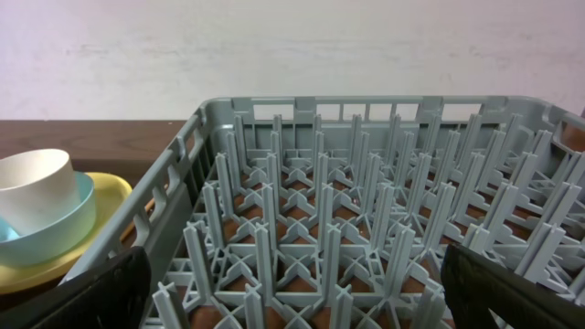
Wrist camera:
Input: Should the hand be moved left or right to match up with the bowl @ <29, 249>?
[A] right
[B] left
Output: B
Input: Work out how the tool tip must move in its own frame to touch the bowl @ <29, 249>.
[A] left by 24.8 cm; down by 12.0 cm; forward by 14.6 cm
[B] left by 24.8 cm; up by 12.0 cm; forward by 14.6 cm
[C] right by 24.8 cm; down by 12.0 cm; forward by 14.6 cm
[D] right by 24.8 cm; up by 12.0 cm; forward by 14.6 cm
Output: A
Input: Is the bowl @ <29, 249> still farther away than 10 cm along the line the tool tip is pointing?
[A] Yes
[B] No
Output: A
